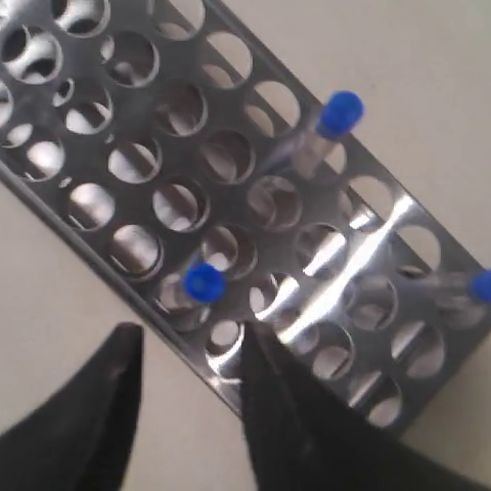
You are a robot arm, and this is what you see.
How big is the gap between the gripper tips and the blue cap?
3.9 cm
